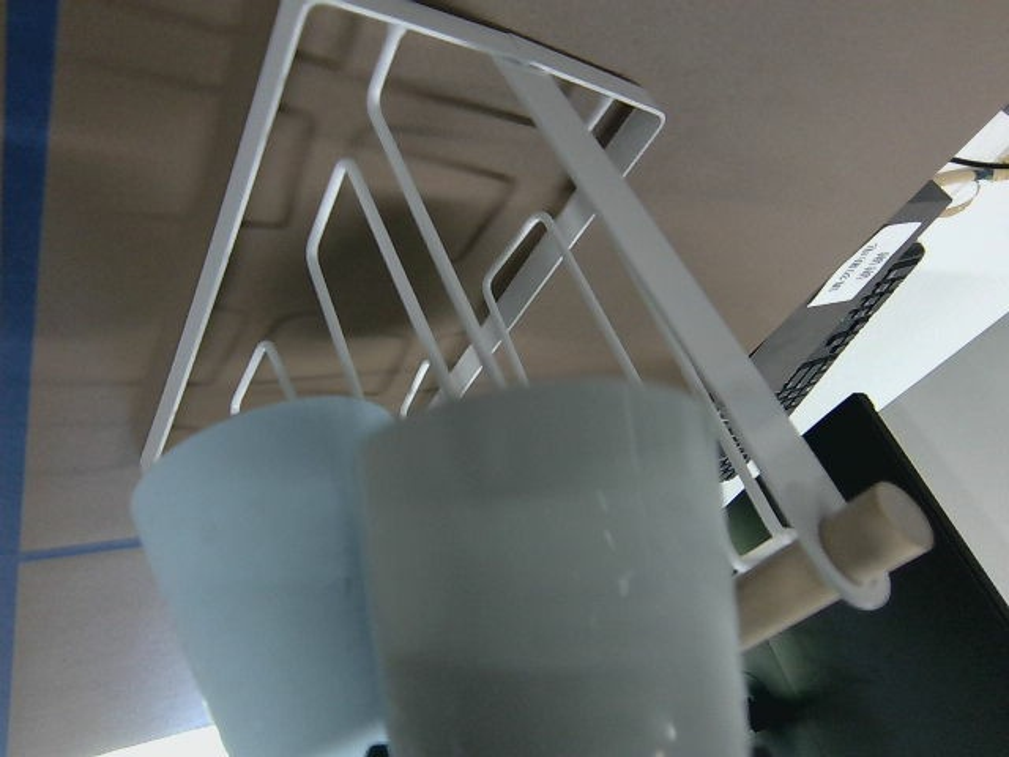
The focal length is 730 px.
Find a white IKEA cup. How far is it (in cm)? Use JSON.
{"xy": [552, 598], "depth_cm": 10.3}
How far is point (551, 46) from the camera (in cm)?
22.8
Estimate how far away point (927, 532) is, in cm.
13.1
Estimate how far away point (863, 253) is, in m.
0.508
